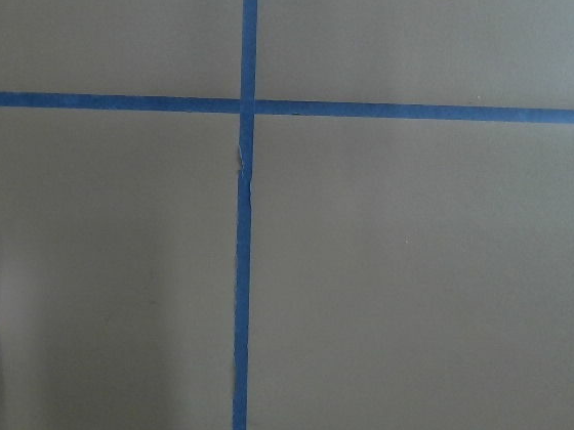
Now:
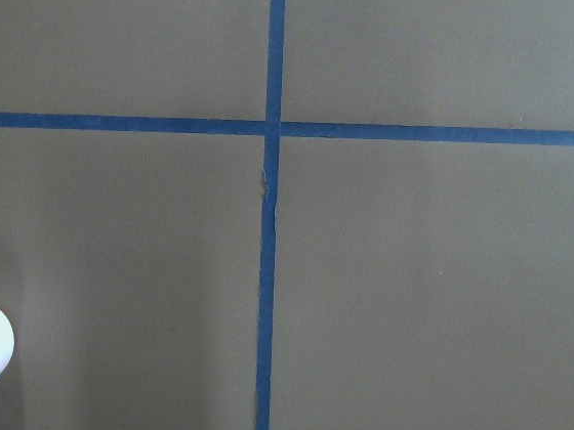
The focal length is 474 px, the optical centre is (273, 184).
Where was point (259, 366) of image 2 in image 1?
[237, 334]
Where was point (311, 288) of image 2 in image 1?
[285, 259]
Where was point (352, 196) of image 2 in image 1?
[323, 170]
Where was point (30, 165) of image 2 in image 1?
[7, 143]
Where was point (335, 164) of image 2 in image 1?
[307, 140]
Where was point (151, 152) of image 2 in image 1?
[128, 129]
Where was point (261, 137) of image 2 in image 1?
[237, 115]
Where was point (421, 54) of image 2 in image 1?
[387, 36]
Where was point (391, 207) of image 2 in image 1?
[360, 180]
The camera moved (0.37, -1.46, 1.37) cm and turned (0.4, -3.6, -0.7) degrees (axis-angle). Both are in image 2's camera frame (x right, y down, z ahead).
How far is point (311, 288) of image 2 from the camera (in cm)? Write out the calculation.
In image 1: (285, 259)
Lens distortion: small
With the camera's turn undone = (285, 259) rotated by (-0.4, 3.6, 0.7) degrees = (314, 263)
Shift in y = 263 - 288 = -25 px
Pixels from centre = 263 - 184 = 79 px
Depth = (focal length * move down - pixels from centre * move ahead) / shift = (474 * (-1.46) - 79 * 1.37) / (-25) = (-692.04 - 108.23) / (-25) = -800.27 / (-25) = 32.0 cm
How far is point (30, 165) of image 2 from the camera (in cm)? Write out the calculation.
In image 1: (7, 143)
Lens distortion: small
With the camera's turn undone = (7, 143) rotated by (-0.4, 3.6, 0.7) degrees = (45, 145)
Shift in y = 145 - 165 = -20 px
Pixels from centre = 145 - 184 = -39 px
Depth = (focal length * move down - pixels from centre * move ahead) / shift = (474 * (-1.46) - (-39) * 1.37) / (-20) = (-692.04 - (-53.43)) / (-20) = -638.61 / (-20) = 31.9 cm
